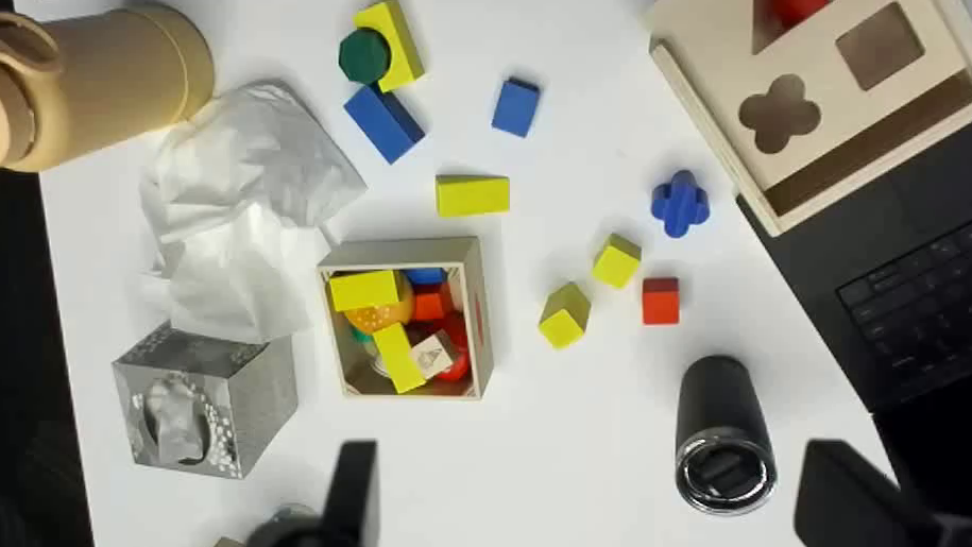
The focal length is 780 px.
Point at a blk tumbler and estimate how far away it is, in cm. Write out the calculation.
Location: (722, 405)
Endpoints: (676, 434), (768, 434)
Apparent size = 768 - 676 = 92 px
Physical size ≈ 6.4 cm
Distance from the camera = focal length × physical size / apparent size = 780 × 6.4 / 92 = 54.3 cm
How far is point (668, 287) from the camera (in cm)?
64.4
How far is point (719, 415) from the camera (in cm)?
57.7
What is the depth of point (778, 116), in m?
0.570
